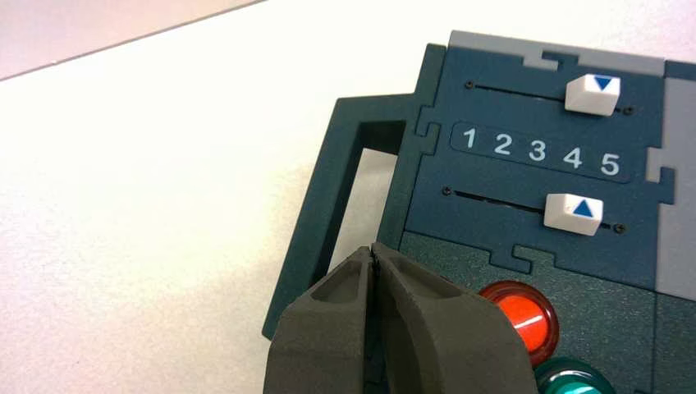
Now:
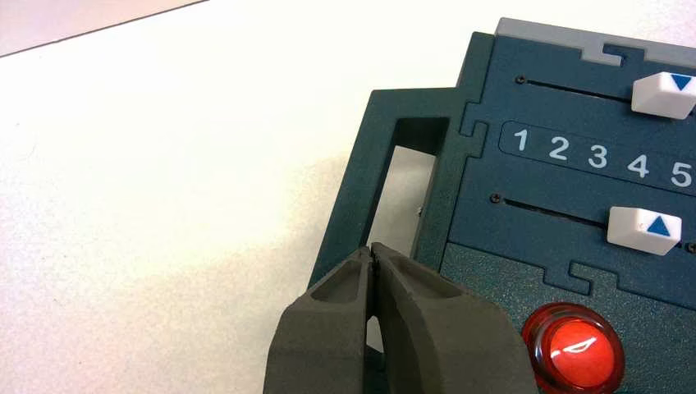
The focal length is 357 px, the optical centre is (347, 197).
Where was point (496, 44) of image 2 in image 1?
[448, 54]
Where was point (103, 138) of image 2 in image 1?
[99, 151]
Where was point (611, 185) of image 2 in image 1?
[549, 175]
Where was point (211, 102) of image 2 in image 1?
[199, 115]
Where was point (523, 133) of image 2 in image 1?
[471, 132]
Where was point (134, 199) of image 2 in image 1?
[128, 208]
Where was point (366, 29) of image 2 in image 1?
[342, 44]
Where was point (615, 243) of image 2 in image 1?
[550, 226]
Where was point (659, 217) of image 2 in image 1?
[584, 201]
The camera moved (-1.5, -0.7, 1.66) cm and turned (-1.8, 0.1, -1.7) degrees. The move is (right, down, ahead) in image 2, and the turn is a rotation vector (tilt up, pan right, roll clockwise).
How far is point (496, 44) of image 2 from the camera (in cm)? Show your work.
In image 1: (448, 54)
Lens distortion: small
With the camera's turn undone = (448, 54) rotated by (1.8, -0.1, 1.7) degrees = (453, 44)
Shift in x = 453 - 496 = -43 px
Pixels from centre = 453 - 347 = 106 px
Depth = (focal length * move right - pixels from centre * move ahead) / shift = (357 * (-1.5) - 106 * 1.66) / (-43) = (-535.5 - 175.96) / (-43) = -711.46 / (-43) = 16.5 cm
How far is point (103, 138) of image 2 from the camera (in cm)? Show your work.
In image 1: (99, 151)
Lens distortion: small
With the camera's turn undone = (99, 151) rotated by (1.8, -0.1, 1.7) degrees = (99, 132)
Shift in y = 132 - 138 = -6 px, too small to triangulate
Estimated depth: about 27.2 cm
